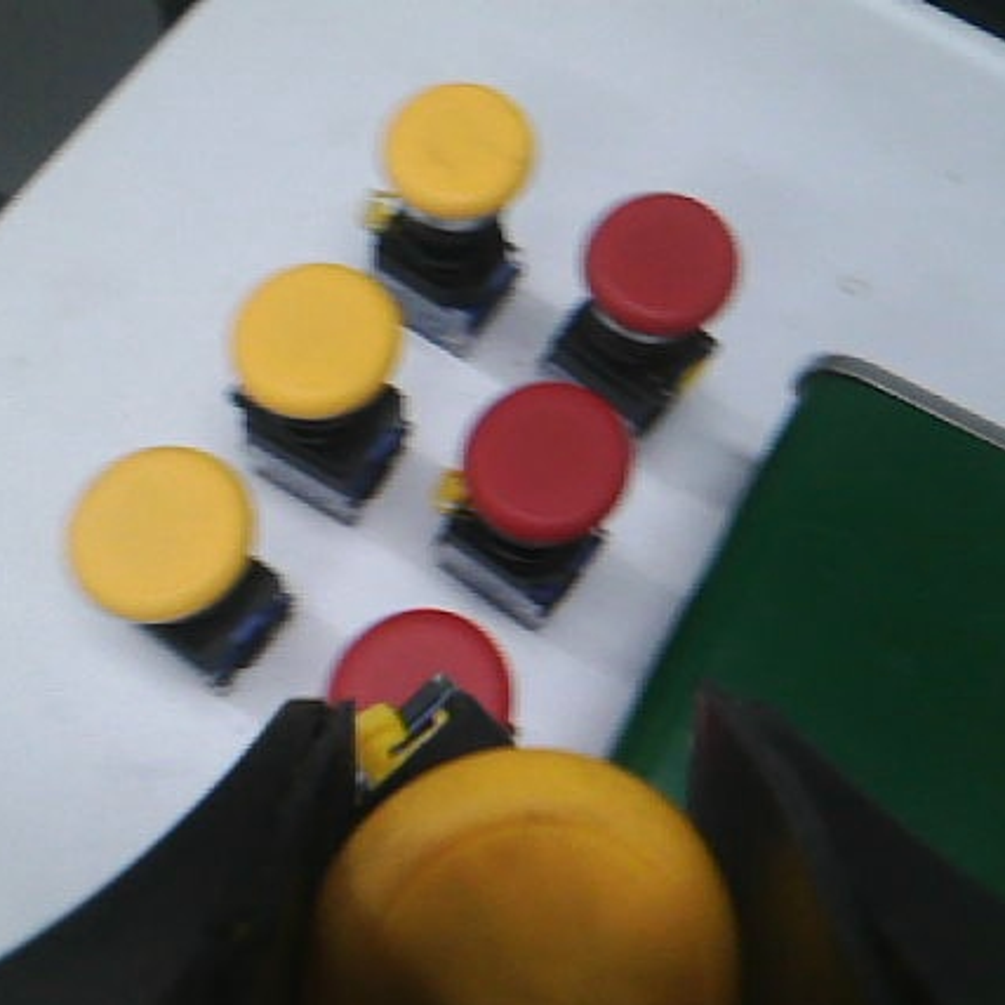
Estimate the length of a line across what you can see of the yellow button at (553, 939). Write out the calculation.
True size ≈ 3.7 cm
Edges: (316, 939), (735, 939)
Size in the image = 735 - 316 = 419 px
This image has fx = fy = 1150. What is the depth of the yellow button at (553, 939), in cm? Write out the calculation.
Distance from the camera = focal length × true size / size in the image = 1150 × 3.7 / 419 = 10.2 cm
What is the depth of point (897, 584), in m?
0.254
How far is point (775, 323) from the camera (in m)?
0.355
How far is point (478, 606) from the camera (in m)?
0.318
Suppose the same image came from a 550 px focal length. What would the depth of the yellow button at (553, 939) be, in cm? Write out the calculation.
Distance from the camera = focal length × true size / size in the image = 550 × 3.7 / 419 = 4.9 cm
